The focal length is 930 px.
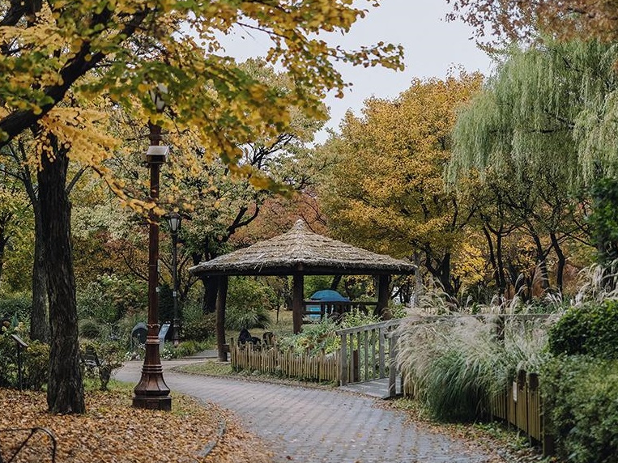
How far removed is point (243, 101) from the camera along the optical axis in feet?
24.1

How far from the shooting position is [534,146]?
22.4m

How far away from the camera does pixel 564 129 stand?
72.9 ft

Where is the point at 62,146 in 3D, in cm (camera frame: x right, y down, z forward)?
(-319, -111, 1190)

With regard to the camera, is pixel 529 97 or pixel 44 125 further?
pixel 529 97

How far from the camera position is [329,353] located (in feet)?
69.7

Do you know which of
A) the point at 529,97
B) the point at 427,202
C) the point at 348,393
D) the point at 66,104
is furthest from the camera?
the point at 427,202

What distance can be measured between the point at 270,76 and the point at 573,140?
16688 mm

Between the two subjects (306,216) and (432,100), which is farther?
(306,216)

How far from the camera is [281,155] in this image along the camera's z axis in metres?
36.1

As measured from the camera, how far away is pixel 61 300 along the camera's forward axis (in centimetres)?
1190

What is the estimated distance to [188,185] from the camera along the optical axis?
3404 centimetres

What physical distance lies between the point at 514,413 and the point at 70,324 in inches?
223

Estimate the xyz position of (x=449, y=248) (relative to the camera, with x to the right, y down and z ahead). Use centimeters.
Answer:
(514, 61, 3397)

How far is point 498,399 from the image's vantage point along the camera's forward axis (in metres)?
12.0

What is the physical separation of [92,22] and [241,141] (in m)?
1.75

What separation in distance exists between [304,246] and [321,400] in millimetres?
8046

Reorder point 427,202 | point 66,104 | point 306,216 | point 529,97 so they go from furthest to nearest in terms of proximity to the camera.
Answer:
point 306,216
point 427,202
point 529,97
point 66,104

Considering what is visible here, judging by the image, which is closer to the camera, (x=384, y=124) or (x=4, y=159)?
(x=4, y=159)

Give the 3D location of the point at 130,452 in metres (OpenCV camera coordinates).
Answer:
(-1.83, 2.28, 9.49)

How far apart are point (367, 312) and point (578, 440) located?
2044 cm

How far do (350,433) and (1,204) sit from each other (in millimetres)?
21252

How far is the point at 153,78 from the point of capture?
23.5ft
